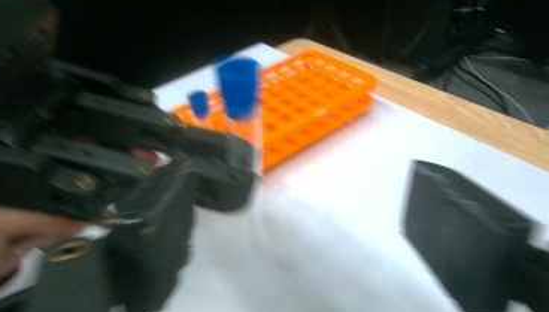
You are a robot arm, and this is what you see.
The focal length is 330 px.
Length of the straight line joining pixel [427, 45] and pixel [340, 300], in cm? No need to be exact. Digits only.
149

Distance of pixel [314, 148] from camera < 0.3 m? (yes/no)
No

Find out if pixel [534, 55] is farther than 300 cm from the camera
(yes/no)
No

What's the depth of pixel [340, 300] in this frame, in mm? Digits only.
247

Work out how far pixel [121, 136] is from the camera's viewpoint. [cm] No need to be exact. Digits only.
16

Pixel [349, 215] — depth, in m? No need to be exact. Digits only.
0.31

